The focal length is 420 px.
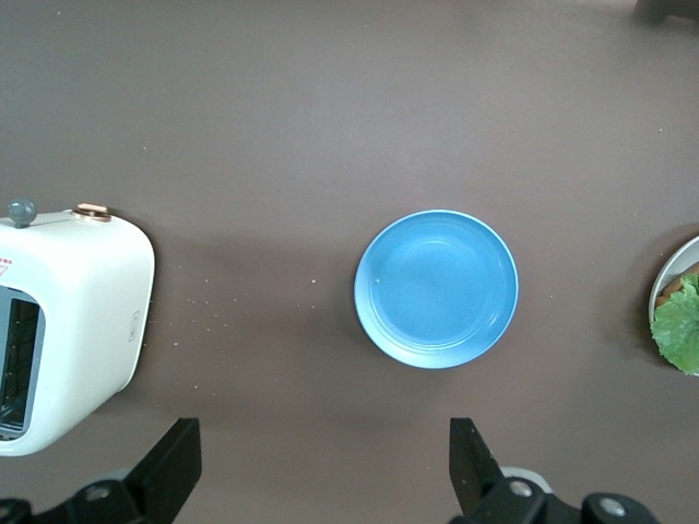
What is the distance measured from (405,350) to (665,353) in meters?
0.32

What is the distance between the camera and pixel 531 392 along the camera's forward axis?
564mm

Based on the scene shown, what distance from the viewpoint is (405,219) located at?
503 mm

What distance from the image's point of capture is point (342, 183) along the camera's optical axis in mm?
513

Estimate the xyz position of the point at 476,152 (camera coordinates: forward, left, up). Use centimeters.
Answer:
(50.6, -14.8, 13.7)

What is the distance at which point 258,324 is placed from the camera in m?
0.55

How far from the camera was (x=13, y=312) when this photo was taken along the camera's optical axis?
38.1cm

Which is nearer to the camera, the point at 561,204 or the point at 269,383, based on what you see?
the point at 561,204

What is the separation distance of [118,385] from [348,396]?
280mm

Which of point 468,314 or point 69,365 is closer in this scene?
point 69,365

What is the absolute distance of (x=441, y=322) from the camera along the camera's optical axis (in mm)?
539

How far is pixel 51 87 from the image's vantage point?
0.49m

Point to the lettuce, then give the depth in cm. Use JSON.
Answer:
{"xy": [679, 329], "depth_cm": 50.3}

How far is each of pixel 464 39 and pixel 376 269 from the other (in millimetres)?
285

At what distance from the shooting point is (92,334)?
15.81 inches

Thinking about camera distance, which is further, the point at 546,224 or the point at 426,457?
the point at 426,457

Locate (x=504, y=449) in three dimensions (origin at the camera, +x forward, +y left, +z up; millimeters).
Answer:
(580, -208, -252)

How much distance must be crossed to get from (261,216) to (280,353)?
0.585 feet
